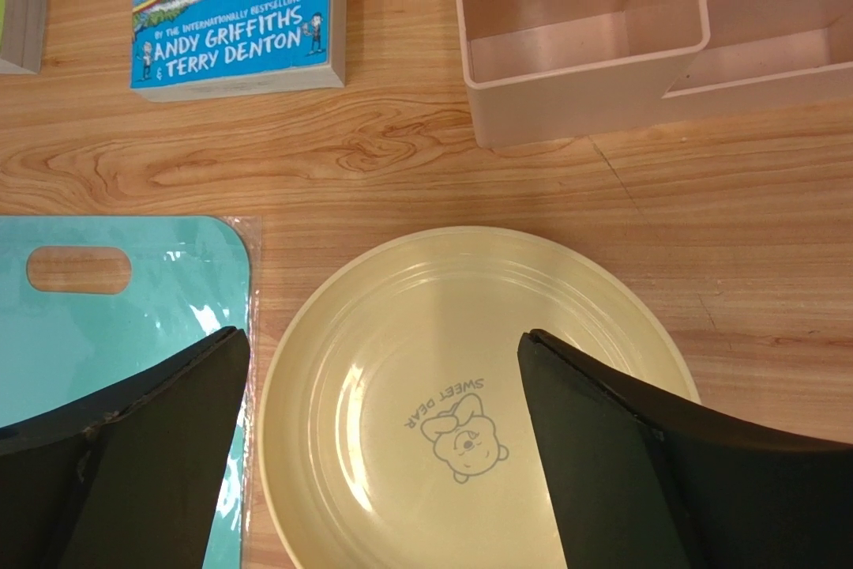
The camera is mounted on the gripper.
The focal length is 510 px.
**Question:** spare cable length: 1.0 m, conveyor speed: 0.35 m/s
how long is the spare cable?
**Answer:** The spare cable is 1.0 m long.

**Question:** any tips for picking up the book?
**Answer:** Grip it firmly across the spine and page edges so the covers don't flop open.

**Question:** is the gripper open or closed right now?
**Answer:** The gripper is open, with a wide gap between its two fingers.

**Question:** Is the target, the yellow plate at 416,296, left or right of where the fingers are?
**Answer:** Right, judging by the image.

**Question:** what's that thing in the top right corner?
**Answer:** A pink compartmented organizer

